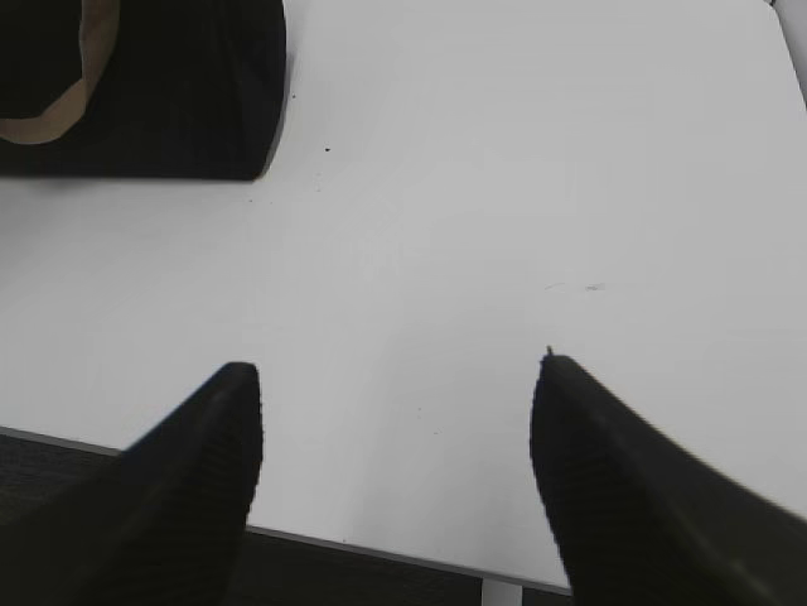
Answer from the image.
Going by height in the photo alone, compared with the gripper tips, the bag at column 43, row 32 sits higher.
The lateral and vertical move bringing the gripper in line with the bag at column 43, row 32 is 19.8cm to the left and 5.5cm up.
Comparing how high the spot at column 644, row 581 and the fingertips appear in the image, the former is lower.
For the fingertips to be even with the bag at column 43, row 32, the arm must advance 28.9cm.
